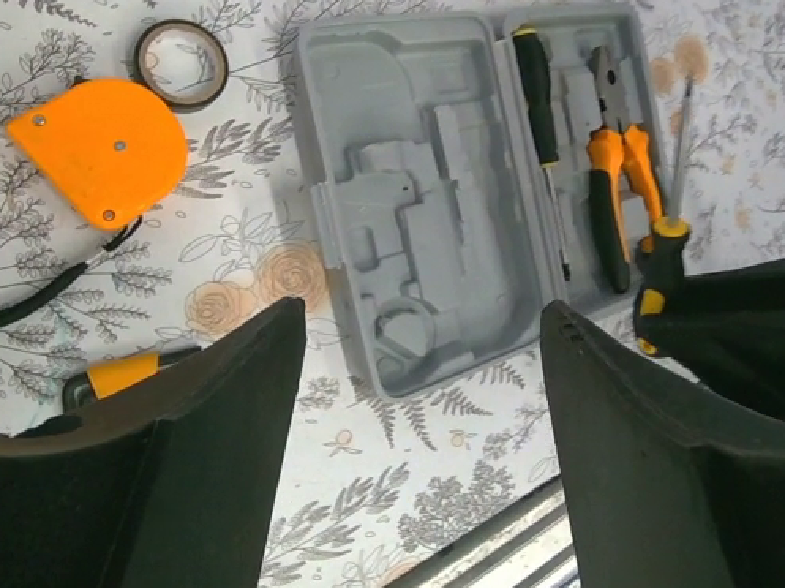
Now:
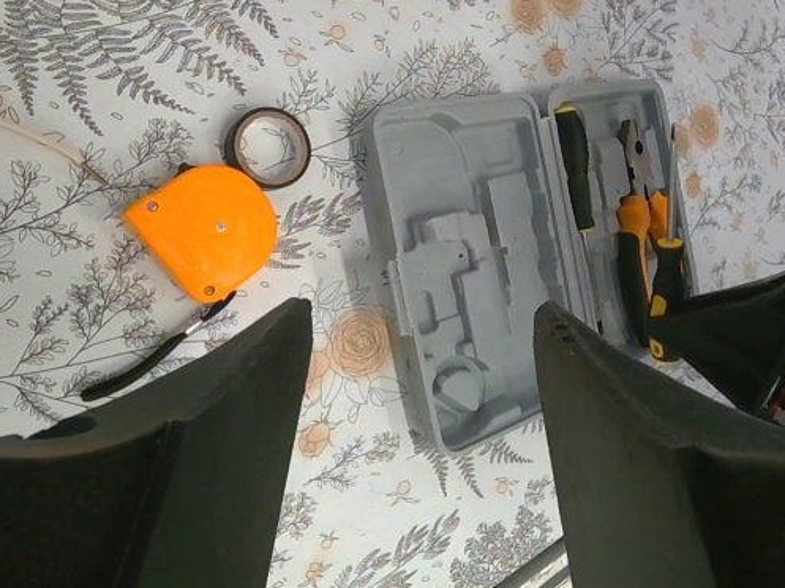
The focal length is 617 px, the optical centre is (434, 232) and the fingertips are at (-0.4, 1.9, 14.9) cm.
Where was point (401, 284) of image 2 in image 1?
[333, 214]
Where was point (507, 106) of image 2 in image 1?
[457, 26]
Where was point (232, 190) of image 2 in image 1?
[133, 106]
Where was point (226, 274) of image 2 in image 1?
[129, 198]
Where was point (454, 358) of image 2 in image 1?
[398, 299]
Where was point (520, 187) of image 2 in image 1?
[474, 116]
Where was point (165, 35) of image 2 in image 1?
out of view
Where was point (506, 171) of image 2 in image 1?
[458, 99]
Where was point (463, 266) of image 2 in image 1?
[408, 199]
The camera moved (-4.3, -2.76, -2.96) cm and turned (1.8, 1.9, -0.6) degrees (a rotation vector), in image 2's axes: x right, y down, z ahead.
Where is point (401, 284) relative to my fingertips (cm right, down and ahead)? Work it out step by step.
Match in image 1: (333, 214)
Lens distortion: small
Without the rotation = (333, 214) rotated by (-1.8, -1.9, 0.6) degrees = (312, 232)
Parallax in x = 312 - 401 = -89 px
Pixels from centre = 312 - 434 = -122 px
Depth = (focal length · move right - pixels from centre · move ahead) / parallax = (617 · (-4.3) - (-122) · (-2.96)) / (-89) = (-2653.1 - 361.12) / (-89) = -3014.22 / (-89) = 33.9 cm
Right of the camera = (x - centre x) · depth / focal length = (401 - 434) · 33.9 / 617 = -1.8 cm
Down from the camera = (y - centre y) · depth / focal length = (284 - 232) · 33.9 / 617 = 2.9 cm
From the fingertips = (right, down, depth) - fingertips = (-1.8, 2.9, 33.9) - (-0.4, 1.9, 14.9) = (-1.4, 1.0, 19.0) cm
If I closed now, would that point be between the fingertips? no
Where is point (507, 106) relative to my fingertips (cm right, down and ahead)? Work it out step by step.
Match in image 1: (457, 26)
Lens distortion: small
Without the rotation = (457, 26) rotated by (-1.8, -1.9, 0.6) degrees = (438, 48)
Parallax in x = 438 - 507 = -69 px
Pixels from centre = 438 - 434 = 4 px
Depth = (focal length · move right - pixels from centre · move ahead) / parallax = (617 · (-4.3) - 4 · (-2.96)) / (-69) = (-2653.1 - (-11.84)) / (-69) = -2641.26 / (-69) = 38.3 cm
Right of the camera = (x - centre x) · depth / focal length = (507 - 434) · 38.3 / 617 = 4.5 cm
Down from the camera = (y - centre y) · depth / focal length = (106 - 232) · 38.3 / 617 = -7.8 cm
From the fingertips = (right, down, depth) - fingertips = (4.5, -7.8, 38.3) - (-0.4, 1.9, 14.9) = (4.9, -9.7, 23.4) cm
If I closed now, would that point be between the fingertips? no
